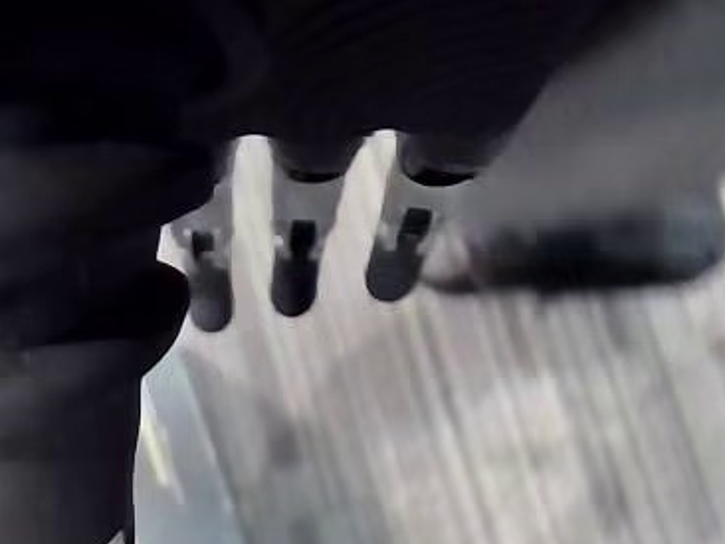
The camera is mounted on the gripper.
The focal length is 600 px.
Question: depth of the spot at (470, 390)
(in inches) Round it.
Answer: Approximately 22in.

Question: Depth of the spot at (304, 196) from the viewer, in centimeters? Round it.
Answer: 14cm, roughly.

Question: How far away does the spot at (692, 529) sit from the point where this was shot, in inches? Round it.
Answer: About 20in from the camera.

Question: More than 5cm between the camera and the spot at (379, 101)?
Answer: Yes

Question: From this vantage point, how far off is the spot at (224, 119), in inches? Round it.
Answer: I'd estimate 3in.

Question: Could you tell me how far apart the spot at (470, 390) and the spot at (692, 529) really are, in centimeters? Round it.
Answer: ~21cm

